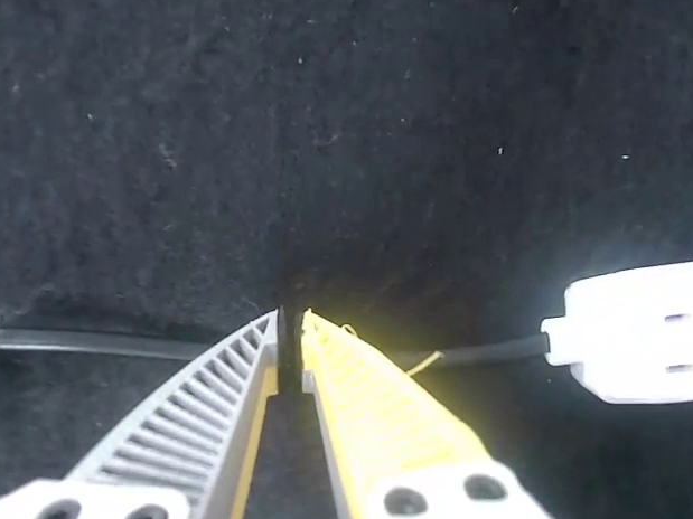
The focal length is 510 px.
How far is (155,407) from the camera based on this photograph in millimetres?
90

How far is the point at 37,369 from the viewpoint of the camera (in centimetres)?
12.5

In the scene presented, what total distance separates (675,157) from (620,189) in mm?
17

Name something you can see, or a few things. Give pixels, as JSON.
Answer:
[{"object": "outlet cord", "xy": [102, 345]}]

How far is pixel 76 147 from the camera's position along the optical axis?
122 mm

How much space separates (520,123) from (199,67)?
0.081m

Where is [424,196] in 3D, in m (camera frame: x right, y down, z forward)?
(0.020, -0.016, 0.129)

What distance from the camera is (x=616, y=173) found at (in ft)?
0.435

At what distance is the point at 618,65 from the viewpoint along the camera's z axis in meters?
0.132

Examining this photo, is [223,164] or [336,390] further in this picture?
[223,164]

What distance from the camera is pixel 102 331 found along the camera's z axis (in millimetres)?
125

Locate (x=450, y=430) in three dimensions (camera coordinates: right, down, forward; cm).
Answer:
(1.7, 2.7, 8.3)

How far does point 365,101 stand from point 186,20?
0.048m

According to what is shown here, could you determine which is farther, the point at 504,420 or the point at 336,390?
the point at 504,420

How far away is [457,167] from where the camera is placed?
12.9 cm

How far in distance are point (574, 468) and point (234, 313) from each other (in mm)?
97

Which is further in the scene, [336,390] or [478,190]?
[478,190]

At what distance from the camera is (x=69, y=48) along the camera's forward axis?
12.1 cm
